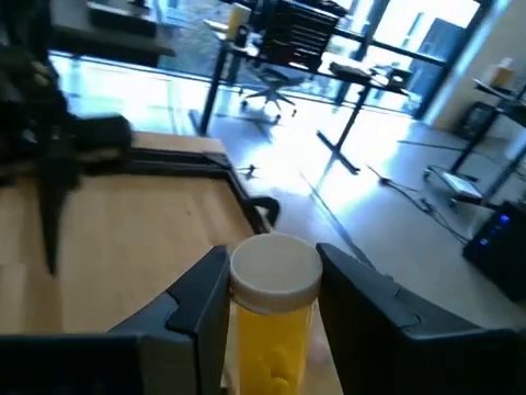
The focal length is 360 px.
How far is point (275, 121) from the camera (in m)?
3.607
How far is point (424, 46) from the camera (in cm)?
450.9
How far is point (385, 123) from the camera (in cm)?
464.4
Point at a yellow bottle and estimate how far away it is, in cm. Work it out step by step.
Location: (275, 262)
Edges: (237, 314), (310, 314)
Span in pixels = 310 - 237 = 73 px
Real span ≈ 2.0 cm
Depth = focal length · real span / span in pixels = 360 · 2.0 / 73 = 9.9 cm
